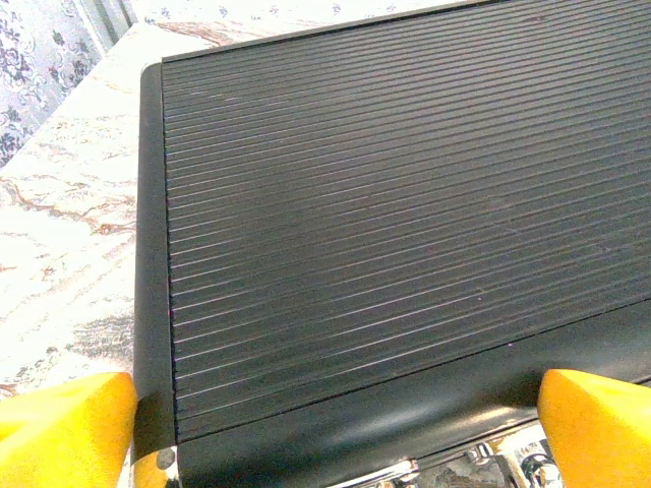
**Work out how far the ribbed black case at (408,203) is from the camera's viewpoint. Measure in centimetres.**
~13.0 centimetres.

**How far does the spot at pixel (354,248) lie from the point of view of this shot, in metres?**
~0.120 metres.

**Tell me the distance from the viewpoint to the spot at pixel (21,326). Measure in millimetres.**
~185 millimetres.

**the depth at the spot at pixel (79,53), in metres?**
~0.384 metres.

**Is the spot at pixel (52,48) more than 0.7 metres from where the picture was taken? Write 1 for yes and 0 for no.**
0

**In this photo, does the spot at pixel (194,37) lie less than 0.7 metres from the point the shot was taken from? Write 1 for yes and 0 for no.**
1

